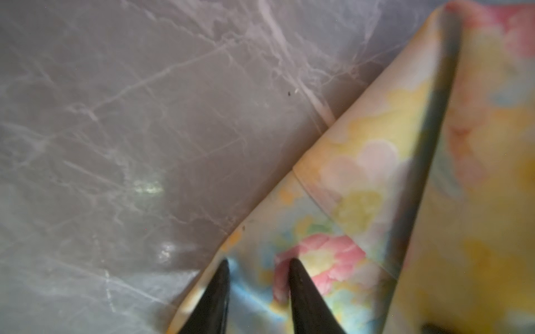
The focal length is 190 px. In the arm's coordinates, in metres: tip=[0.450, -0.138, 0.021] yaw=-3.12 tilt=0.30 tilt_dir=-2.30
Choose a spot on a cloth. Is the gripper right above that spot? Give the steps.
Cloth: at (467, 106)
Going straight down, the gripper lands at: (259, 271)
Error right in the image ~ 0.068 m
Error up in the image ~ 0.075 m
Image right, in the arm's axes = (cos(yaw), sin(yaw)) = (cos(-3.12), sin(-3.12)) = (-1.000, -0.022)
Image up, in the arm's axes = (-sin(yaw), cos(yaw)) = (0.022, -1.000)
Move = error right * image right + error up * image up = 0.068 * (-1.000, -0.022) + 0.075 * (0.022, -1.000) = (-0.066, -0.076) m
Target = tip + move = (0.450, -0.138) + (-0.066, -0.076) = (0.384, -0.214) m
Length of the move = sqrt((-0.066)**2 + (-0.076)**2) = 0.101 m
Lined up (within 0.02 m)? 0.101 >= 0.02, so no
